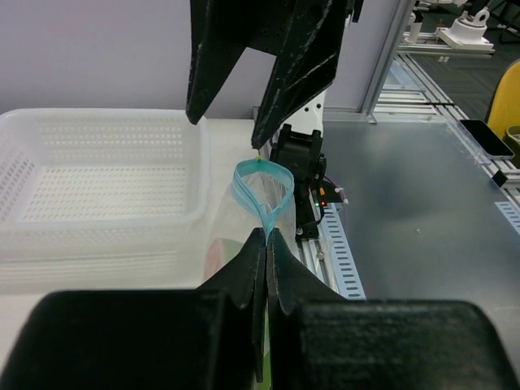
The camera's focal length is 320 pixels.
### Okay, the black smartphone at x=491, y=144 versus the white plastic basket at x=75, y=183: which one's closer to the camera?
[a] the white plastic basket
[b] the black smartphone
a

